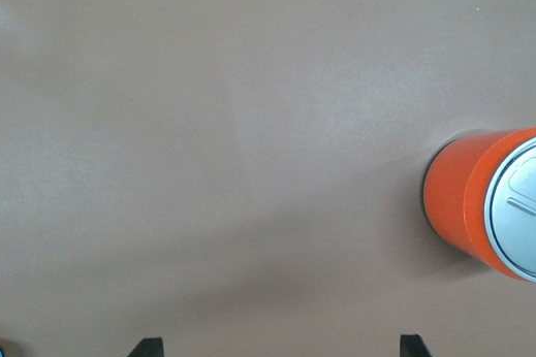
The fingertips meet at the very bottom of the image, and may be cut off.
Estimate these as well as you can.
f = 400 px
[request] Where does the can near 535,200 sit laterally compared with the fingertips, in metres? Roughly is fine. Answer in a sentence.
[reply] Laterally, the can near 535,200 lies away from the gripper tips by 0.25 metres to the right.
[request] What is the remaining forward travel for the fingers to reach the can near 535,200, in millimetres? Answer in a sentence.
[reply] Looking down the gripper's axis, the fingertips are behind the can near 535,200 by 255 millimetres.
